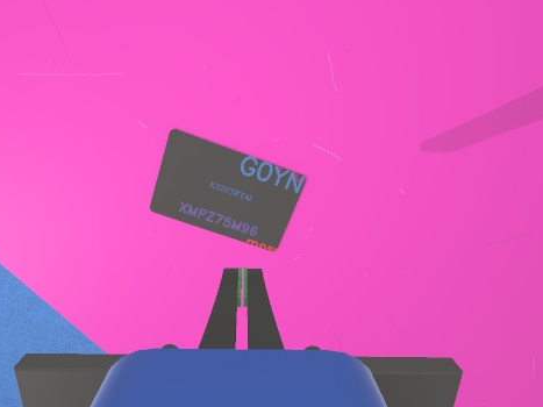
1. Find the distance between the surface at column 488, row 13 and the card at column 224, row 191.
Estimated: 0.168 m.
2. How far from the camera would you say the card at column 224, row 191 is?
The card at column 224, row 191 sits about 0.208 m away.
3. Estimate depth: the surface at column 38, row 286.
0.222 m.
